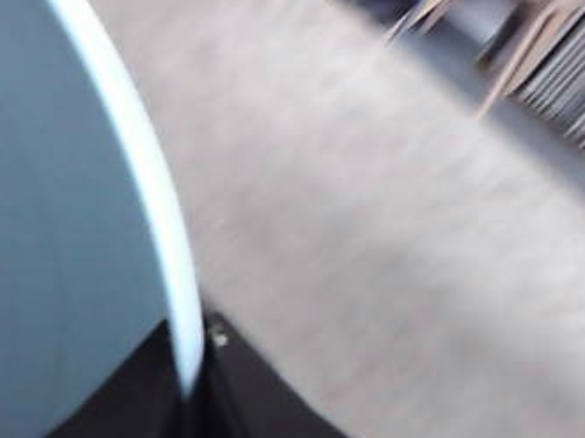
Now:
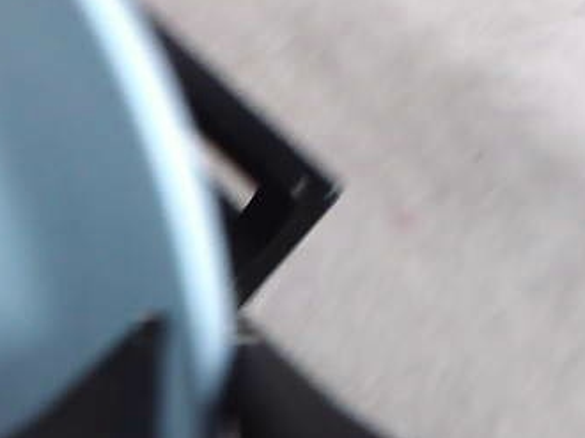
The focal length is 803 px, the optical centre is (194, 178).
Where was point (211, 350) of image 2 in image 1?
moved
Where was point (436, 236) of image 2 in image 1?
[363, 410]
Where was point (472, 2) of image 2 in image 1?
[395, 185]
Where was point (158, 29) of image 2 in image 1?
hidden
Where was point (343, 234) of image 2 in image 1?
hidden
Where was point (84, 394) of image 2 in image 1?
on the gripper
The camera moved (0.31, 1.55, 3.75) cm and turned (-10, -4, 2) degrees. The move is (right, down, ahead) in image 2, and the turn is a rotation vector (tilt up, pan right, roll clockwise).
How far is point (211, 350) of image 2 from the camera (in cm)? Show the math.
In image 1: it moved, so can't triangulate
Depth ≈ 12.2 cm
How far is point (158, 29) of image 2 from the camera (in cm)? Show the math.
In image 1: hidden, so can't triangulate
Depth ≈ 31.5 cm
